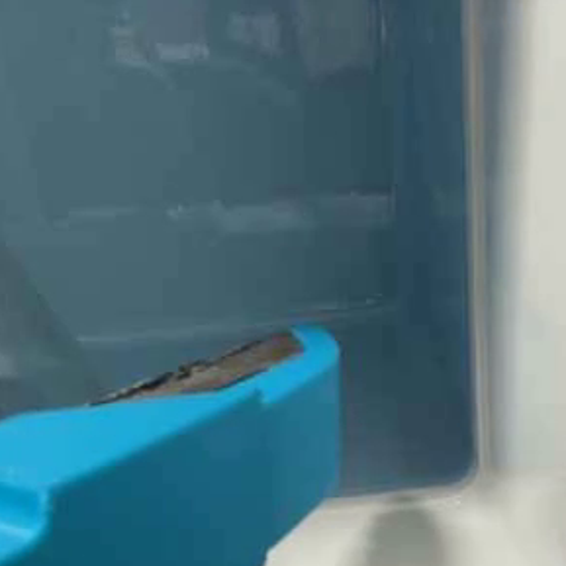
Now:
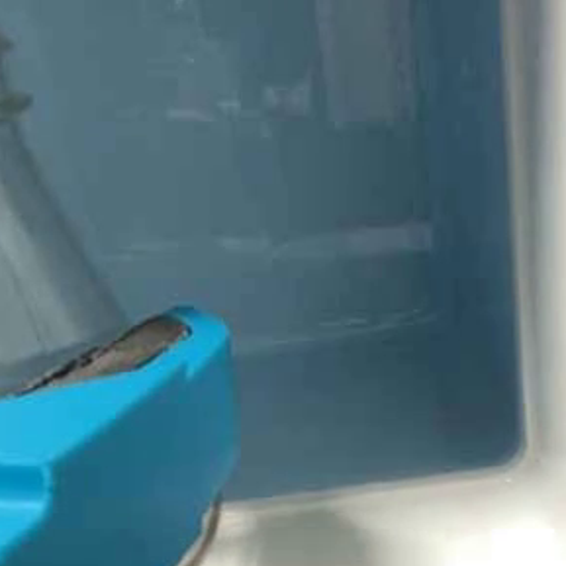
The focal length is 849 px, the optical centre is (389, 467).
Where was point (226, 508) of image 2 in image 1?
hidden
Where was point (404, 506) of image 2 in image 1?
[351, 524]
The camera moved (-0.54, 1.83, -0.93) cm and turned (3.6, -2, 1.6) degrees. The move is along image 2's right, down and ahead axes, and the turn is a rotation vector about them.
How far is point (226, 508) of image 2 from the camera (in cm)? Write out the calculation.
In image 1: hidden, so can't triangulate
Depth ≈ 24.0 cm
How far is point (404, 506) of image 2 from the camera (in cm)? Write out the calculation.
In image 1: (351, 524)
Lens distortion: small
Without the rotation = (351, 524) rotated by (-3.6, 2, -1.6) degrees = (383, 578)
Shift in y = 578 − 506 = 72 px
Pixels from centre = 578 − 467 = 111 px
Depth = (focal length × move down − pixels from centre × move ahead) / shift = (849 × 1.83 − 111 × (-0.93)) / 72 = (1553.67 − (-103.23)) / 72 = 1656.9 / 72 = 23.0 cm
